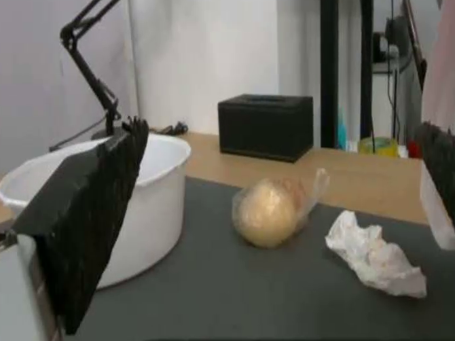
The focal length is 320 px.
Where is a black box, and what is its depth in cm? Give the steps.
Position in the image: (271, 127)
Opposite edges: (218, 126), (312, 130)
Size in the image = sqrt((312 - 218)^2 + (130 - 126)^2) = 94 px
True size ≈ 22.4 cm
Depth = focal length * true size / size in the image = 320 * 22.4 / 94 = 76.3 cm
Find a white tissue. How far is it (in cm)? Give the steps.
Position in the image: (380, 263)
Opposite edges: (336, 219), (411, 296)
Size in the image = sqrt((411 - 336)^2 + (296 - 219)^2) = 107 px
True size ≈ 11.8 cm
Depth = focal length * true size / size in the image = 320 * 11.8 / 107 = 35.3 cm
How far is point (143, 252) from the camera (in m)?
0.377
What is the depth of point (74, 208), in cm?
7.7
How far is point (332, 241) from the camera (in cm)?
39.2
